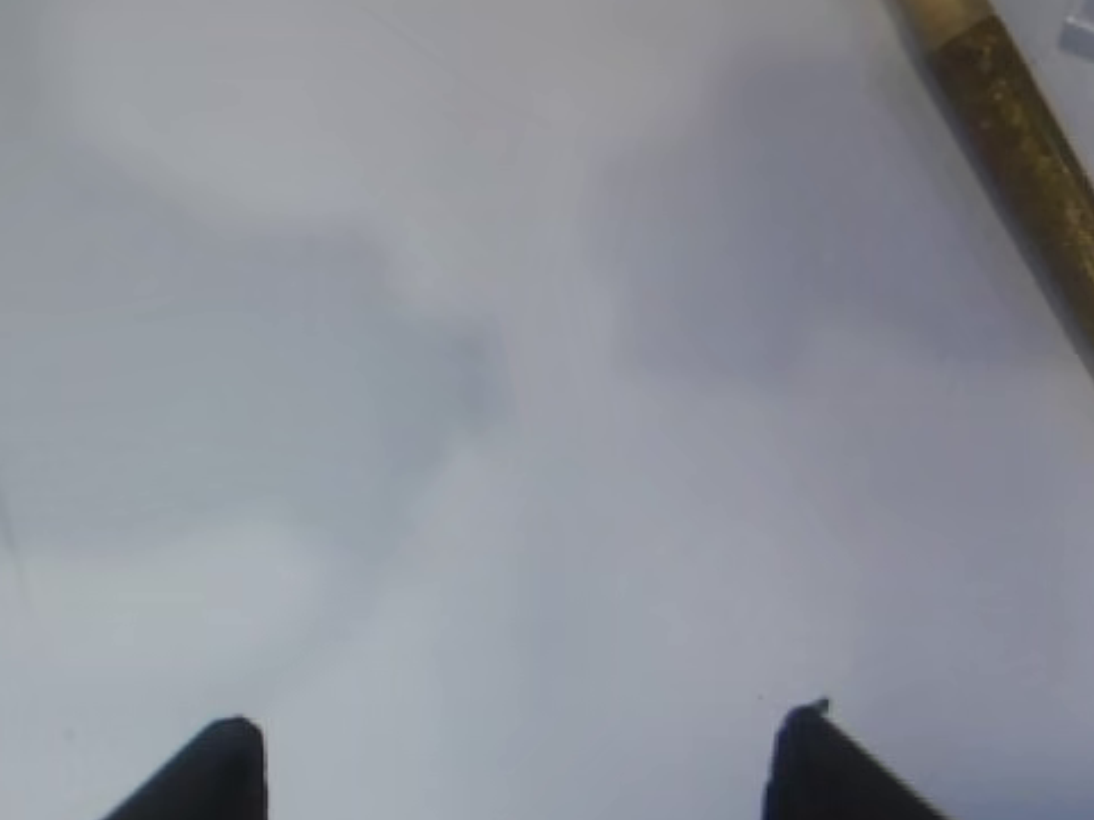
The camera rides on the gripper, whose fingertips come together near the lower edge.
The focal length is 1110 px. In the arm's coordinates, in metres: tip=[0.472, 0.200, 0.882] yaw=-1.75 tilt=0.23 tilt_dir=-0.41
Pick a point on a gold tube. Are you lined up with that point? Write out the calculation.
Gold tube: at (1020, 144)
Going straight down, the gripper lands at: (481, 569)
Error right in the picture ~ 0.103 m
Error up in the picture ~ 0.087 m
Picture right, in the arm's axes = (cos(yaw), sin(yaw)) = (cos(-1.75), sin(-1.75)) = (-0.178, -0.984)
Picture up, in the arm's axes = (-sin(yaw), cos(yaw)) = (0.984, -0.178)
Move = error right * picture right + error up * picture up = 0.103 * (-0.178, -0.984) + 0.087 * (0.984, -0.178) = (0.067, -0.117) m
Target = tip + move = (0.472, 0.200) + (0.067, -0.117) = (0.539, 0.083) m
Length of the move = sqrt(0.067**2 + (-0.117)**2) = 0.135 m
Lined up (within 0.02 m)? 0.135 >= 0.02, so no
